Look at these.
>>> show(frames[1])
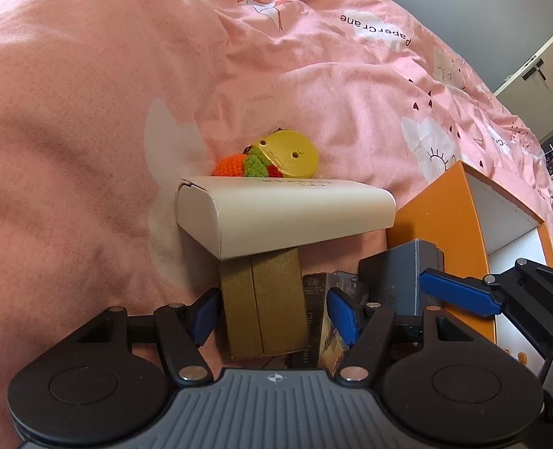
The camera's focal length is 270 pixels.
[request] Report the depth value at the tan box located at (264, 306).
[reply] roughly 12.4 centimetres
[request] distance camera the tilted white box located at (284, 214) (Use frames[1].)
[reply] roughly 13.1 centimetres
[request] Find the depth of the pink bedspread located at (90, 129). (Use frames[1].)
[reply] roughly 8.9 centimetres
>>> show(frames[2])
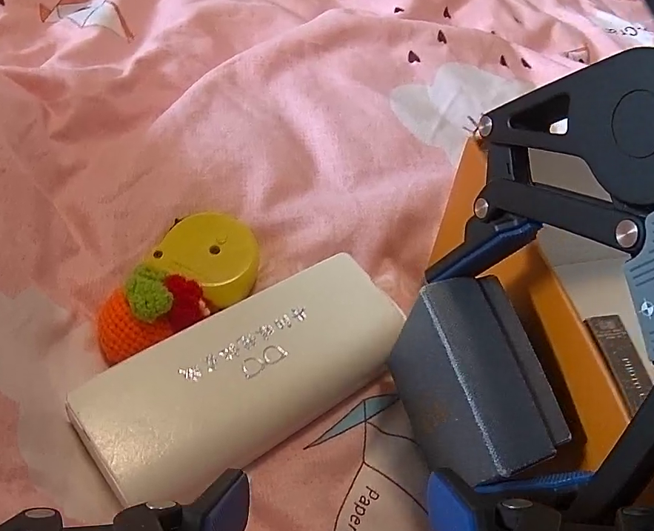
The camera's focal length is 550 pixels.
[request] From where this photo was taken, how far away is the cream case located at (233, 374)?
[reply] roughly 22.2 centimetres
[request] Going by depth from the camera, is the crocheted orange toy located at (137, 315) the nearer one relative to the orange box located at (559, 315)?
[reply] nope
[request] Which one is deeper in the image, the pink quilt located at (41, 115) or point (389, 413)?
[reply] the pink quilt located at (41, 115)
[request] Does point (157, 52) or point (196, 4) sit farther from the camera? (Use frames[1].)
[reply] point (196, 4)
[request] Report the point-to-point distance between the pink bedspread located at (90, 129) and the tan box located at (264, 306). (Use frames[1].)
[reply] roughly 11.2 centimetres
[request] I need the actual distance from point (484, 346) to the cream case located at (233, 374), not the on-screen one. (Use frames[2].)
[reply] roughly 10.1 centimetres
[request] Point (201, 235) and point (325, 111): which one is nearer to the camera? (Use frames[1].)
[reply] point (201, 235)
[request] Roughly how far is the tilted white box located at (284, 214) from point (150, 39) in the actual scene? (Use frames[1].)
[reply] roughly 14.1 centimetres
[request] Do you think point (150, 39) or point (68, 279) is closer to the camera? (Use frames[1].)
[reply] point (68, 279)
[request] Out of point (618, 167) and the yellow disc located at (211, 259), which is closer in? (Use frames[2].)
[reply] point (618, 167)
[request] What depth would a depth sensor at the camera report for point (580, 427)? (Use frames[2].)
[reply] roughly 18.3 centimetres
